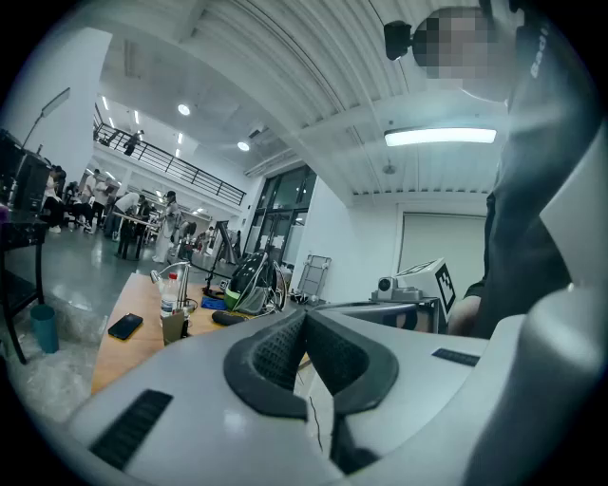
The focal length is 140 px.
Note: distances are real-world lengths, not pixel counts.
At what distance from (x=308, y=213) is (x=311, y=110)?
8.455 ft

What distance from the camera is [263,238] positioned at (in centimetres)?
542.8

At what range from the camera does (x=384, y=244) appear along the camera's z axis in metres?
2.602

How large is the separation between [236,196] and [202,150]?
242.8 centimetres

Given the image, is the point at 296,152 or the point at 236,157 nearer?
the point at 296,152

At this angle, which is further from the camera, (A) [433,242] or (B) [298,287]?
(B) [298,287]

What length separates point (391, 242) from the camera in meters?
2.527

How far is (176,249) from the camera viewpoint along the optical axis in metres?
2.628

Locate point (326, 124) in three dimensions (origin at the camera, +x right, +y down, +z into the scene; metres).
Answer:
(0.272, -1.471, 1.492)

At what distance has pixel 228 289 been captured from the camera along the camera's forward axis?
792 mm

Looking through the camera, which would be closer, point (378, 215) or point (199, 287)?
point (199, 287)

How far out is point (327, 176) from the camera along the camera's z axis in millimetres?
2368

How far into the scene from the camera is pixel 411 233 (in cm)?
243.7

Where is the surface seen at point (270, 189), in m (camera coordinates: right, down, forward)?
(-1.508, -2.320, 6.001)

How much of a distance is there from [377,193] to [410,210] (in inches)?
30.78

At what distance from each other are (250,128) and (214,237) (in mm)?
4237

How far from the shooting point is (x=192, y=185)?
4.534 metres

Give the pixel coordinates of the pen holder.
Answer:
[173,327]
